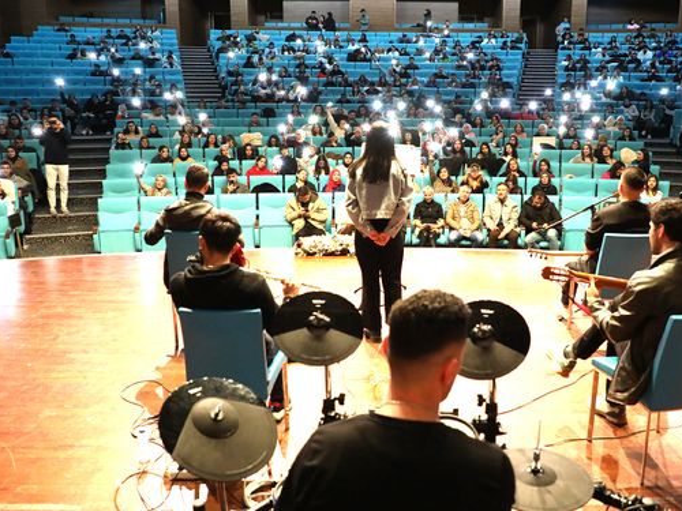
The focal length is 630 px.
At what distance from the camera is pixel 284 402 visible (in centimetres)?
322

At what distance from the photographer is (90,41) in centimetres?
1568

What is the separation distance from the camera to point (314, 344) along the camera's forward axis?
2360 millimetres

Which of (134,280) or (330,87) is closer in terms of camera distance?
(134,280)

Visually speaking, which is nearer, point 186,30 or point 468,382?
point 468,382

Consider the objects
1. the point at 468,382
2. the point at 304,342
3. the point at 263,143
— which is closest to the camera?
the point at 304,342

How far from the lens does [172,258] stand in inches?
156

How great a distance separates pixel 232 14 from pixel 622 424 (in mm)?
17825

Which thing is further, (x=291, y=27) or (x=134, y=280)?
(x=291, y=27)

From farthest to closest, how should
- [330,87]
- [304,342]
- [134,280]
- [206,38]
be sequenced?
[206,38] → [330,87] → [134,280] → [304,342]

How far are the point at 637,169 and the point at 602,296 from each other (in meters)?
0.90

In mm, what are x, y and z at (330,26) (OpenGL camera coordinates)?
(-281, 6466, -17922)

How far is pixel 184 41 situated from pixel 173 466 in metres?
17.7

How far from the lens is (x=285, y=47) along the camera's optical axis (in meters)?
15.5

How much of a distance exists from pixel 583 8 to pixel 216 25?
11.6 metres

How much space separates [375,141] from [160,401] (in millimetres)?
1874

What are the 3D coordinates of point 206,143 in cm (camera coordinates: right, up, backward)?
(-206, 172, -984)

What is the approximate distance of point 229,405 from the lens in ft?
5.67

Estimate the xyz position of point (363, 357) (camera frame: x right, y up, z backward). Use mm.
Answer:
(143, -643, -3982)

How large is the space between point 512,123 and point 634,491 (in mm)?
9805

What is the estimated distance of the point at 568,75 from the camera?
14.1 meters

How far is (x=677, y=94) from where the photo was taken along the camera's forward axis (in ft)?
42.7

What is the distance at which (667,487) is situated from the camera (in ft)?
8.53
